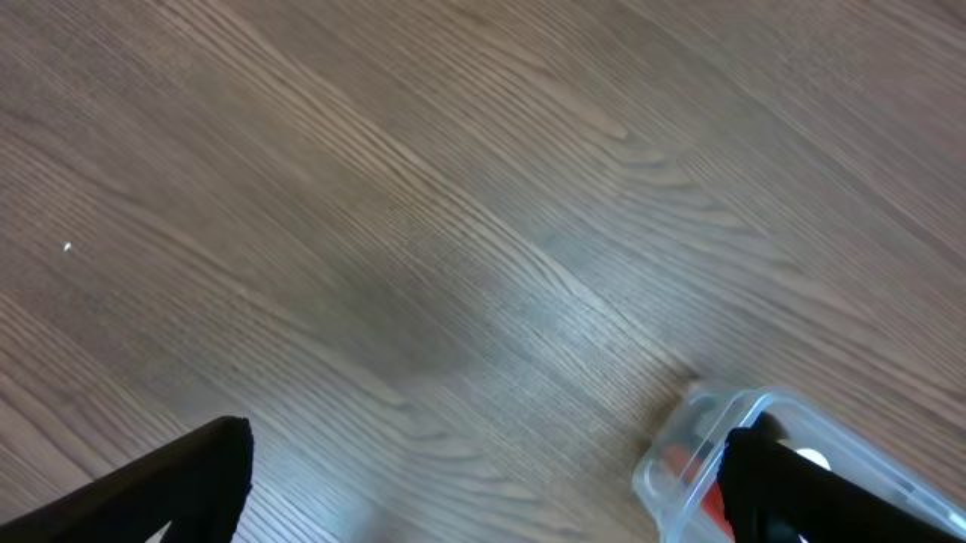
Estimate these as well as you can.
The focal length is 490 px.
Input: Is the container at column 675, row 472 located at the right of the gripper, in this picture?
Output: yes
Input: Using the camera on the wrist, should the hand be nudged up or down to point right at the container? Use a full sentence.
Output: In the camera picture, the jaws need to travel toward the container by going down.
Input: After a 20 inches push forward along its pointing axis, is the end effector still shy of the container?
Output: no
